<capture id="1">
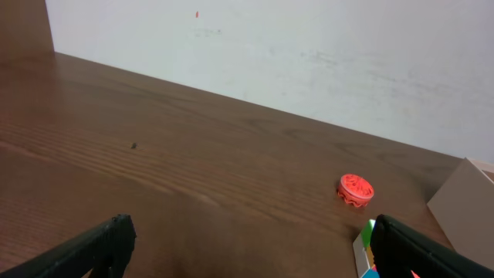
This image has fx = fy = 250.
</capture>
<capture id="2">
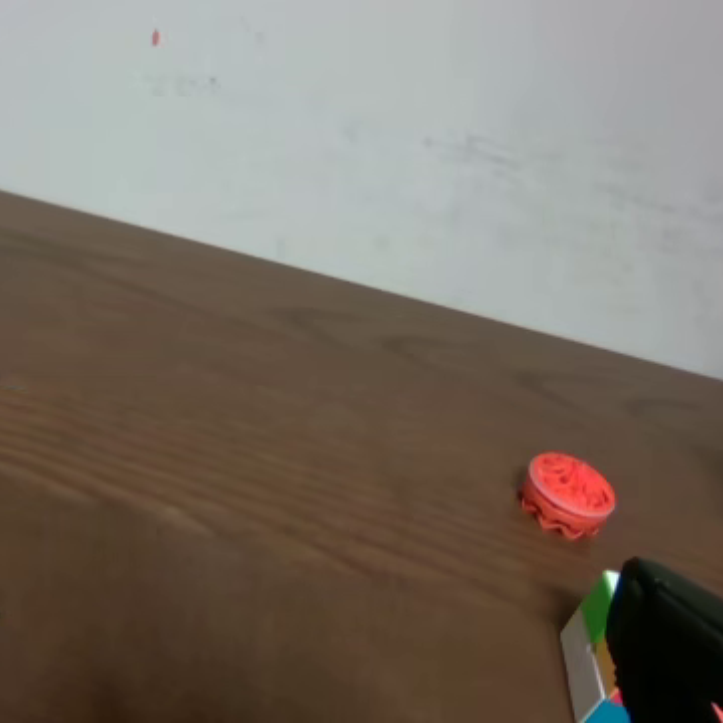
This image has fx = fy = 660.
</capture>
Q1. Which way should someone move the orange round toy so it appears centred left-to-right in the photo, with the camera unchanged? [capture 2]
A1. Left

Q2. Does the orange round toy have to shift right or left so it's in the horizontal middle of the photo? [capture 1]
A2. Left

